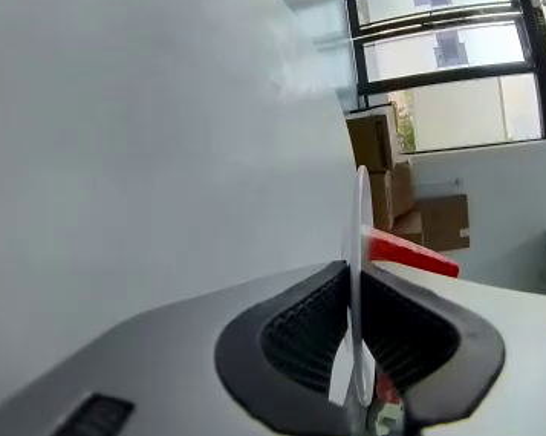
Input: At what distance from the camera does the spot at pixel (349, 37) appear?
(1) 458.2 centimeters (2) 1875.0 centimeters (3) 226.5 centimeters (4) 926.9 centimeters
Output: 3
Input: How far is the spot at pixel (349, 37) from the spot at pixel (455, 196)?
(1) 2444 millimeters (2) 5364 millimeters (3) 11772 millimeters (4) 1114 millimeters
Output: 1
